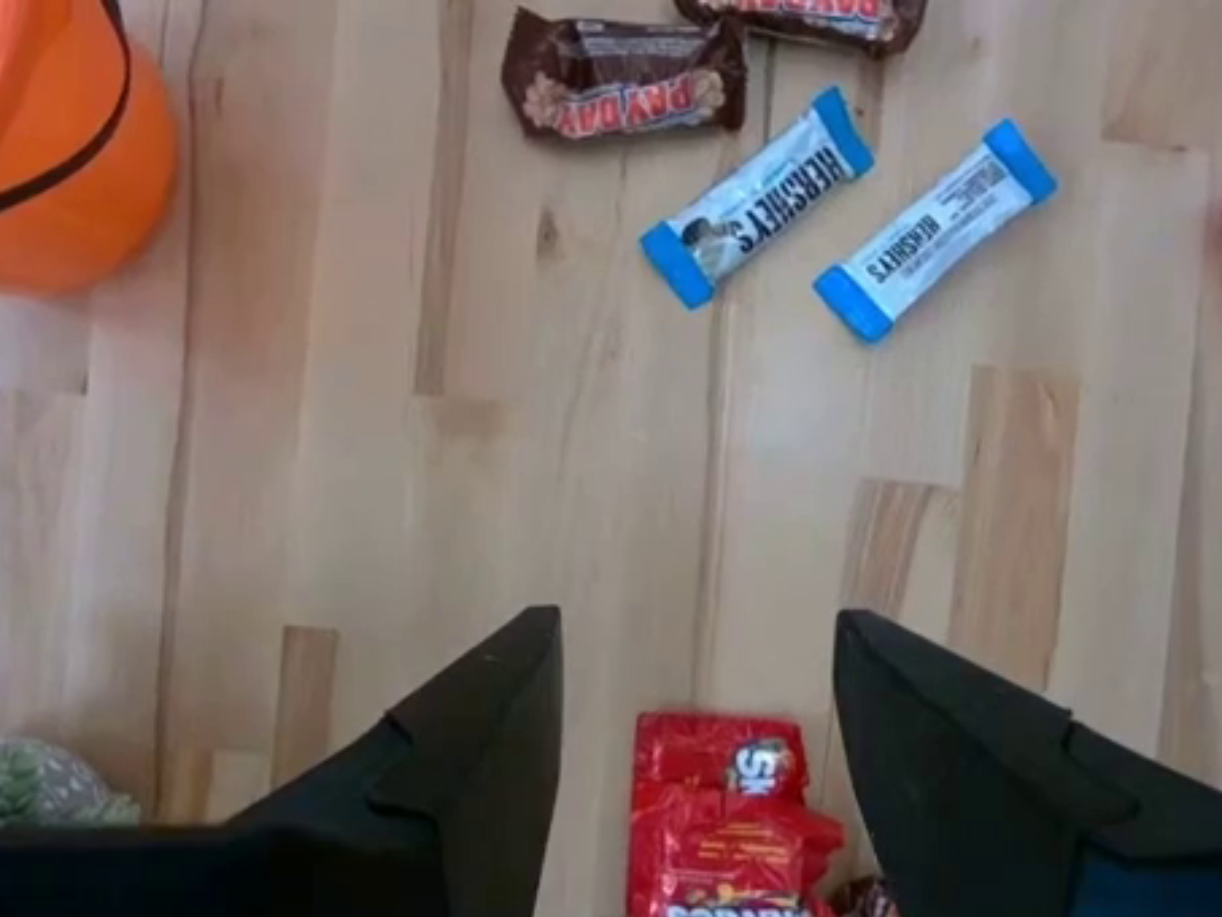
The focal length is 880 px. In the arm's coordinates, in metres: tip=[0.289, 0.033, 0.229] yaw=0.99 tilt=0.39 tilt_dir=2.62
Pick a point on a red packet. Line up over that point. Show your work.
Red packet: at (716, 864)
Where the gripper would land: (666, 568)
Error right in the image: about 0.018 m
Error up in the image: about -0.109 m
Image right, in the arm's axes = (cos(yaw), sin(yaw)) = (cos(0.99), sin(0.99)) = (0.549, 0.836)
Image up, in the arm's axes = (-sin(yaw), cos(yaw)) = (-0.836, 0.549)
Move = error right * image right + error up * image up = 0.018 * (0.549, 0.836) + (-0.109) * (-0.836, 0.549) = (0.101, -0.045) m
Target = tip + move = (0.289, 0.033) + (0.101, -0.045) = (0.390, -0.012) m
Length of the move = sqrt(0.101^2 + (-0.045)^2) = 0.111 m
Lined up before the move (within 0.02 m)? 0.111 >= 0.02, so no
